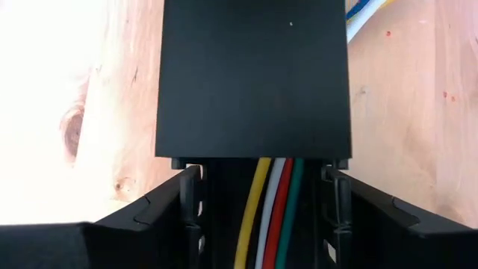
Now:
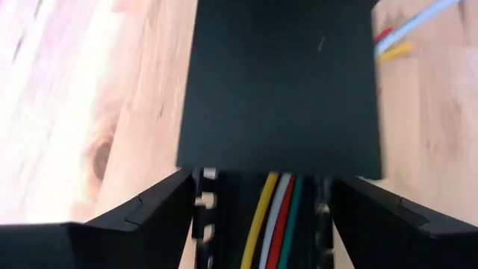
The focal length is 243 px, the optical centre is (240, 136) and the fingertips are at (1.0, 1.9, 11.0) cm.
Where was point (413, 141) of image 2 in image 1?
[427, 92]
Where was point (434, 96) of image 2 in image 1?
[453, 37]
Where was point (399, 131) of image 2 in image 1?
[411, 81]
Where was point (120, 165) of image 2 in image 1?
[94, 138]
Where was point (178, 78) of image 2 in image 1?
[152, 35]
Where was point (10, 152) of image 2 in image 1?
out of view
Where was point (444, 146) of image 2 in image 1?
[464, 95]
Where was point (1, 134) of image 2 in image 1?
out of view
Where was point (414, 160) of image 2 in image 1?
[427, 113]
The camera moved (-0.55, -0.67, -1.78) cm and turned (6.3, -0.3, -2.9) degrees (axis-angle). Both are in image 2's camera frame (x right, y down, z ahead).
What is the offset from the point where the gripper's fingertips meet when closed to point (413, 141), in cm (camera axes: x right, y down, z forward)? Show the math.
Same point in image 1: (427, 92)
Lens distortion: small
Corrected for the turn = (427, 92) rotated by (-6.3, 0.3, 2.9) degrees = (428, 128)
Parallax in x = 428 - 413 = 15 px
Pixels from centre = 428 - 240 = 188 px
Depth = (focal length * move right - pixels from centre * move ahead) / parallax = (243 * (-0.55) - 188 * (-1.78)) / 15 = (-133.65 - (-334.64)) / 15 = 200.99 / 15 = 13.4 cm
Right of the camera: about 9.7 cm
Down from the camera: about 0.3 cm
Offset = (right, down, depth) - fingertips = (9.7, 0.3, 13.4) - (1.0, 1.9, 11.0) = (8.7, -1.6, 2.4) cm
Between the fingers? no
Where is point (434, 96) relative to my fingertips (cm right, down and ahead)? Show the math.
Same point in image 1: (453, 37)
Lens distortion: small
Corrected for the turn = (453, 37) rotated by (-6.3, 0.3, 2.9) degrees = (452, 77)
Parallax in y = 77 - 96 = -19 px
Pixels from centre = 77 - 136 = -59 px
Depth = (focal length * move down - pixels from centre * move ahead) / parallax = (243 * (-0.67) - (-59) * (-1.78)) / (-19) = (-162.81 - 105.02) / (-19) = -267.83 / (-19) = 14.1 cm
Right of the camera: about 11.4 cm
Down from the camera: about -2.4 cm
Offset = (right, down, depth) - fingertips = (11.4, -2.4, 14.1) - (1.0, 1.9, 11.0) = (10.4, -4.3, 3.1) cm
Between the fingers? no
